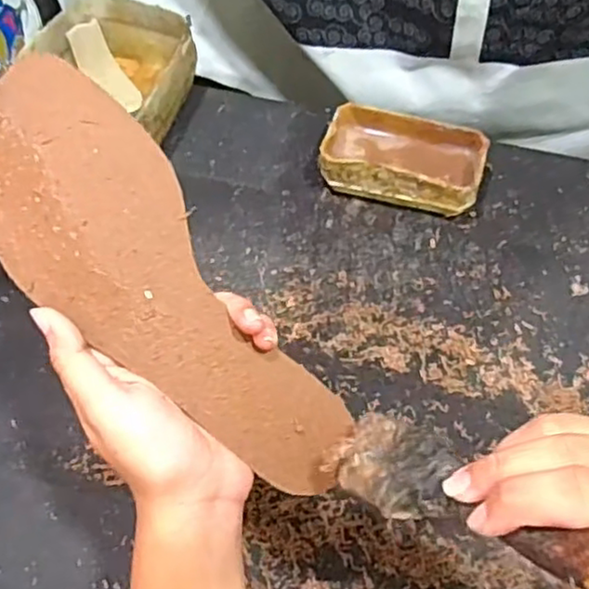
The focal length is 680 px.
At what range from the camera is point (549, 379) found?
496 mm

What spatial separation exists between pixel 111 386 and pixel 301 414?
88mm

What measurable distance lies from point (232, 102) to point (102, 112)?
0.341 meters

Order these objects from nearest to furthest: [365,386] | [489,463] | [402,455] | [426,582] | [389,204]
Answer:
[489,463], [402,455], [426,582], [365,386], [389,204]

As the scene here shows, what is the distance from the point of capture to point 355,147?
57.8 centimetres

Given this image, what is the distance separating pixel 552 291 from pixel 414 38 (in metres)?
0.325

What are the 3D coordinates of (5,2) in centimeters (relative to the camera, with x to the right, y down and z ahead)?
(-23.2, -23.5, 55.2)

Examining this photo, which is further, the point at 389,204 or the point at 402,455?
the point at 389,204

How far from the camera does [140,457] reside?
0.916 feet

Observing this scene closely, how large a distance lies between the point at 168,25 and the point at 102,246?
370 millimetres

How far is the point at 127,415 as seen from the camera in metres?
0.280

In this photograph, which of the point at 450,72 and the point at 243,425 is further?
the point at 450,72

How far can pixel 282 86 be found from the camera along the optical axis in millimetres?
881

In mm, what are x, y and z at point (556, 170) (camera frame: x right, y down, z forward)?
(221, -105, 564)

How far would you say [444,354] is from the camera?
0.512 metres

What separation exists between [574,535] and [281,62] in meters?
0.760

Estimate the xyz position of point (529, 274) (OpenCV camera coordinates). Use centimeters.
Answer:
(18.6, -1.6, 53.0)

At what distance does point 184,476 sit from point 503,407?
0.276m

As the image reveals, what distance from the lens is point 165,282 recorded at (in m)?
0.305

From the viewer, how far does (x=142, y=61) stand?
65.0 centimetres

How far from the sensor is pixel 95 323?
30.4cm

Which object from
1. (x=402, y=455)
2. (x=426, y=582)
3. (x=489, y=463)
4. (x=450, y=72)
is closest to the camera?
(x=489, y=463)

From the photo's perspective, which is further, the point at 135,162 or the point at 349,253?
the point at 349,253
